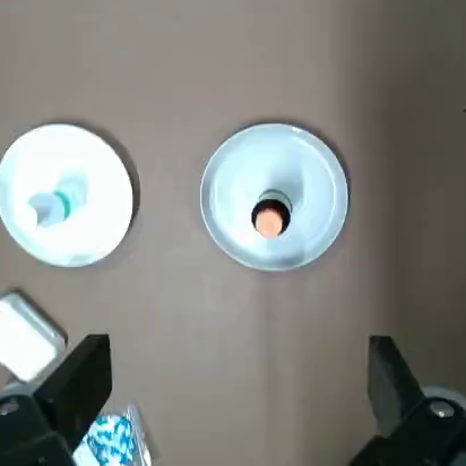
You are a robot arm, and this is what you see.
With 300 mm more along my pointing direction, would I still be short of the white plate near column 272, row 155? yes
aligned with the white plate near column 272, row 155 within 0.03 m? no
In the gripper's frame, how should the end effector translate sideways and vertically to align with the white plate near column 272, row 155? 9 mm right; 57 mm up
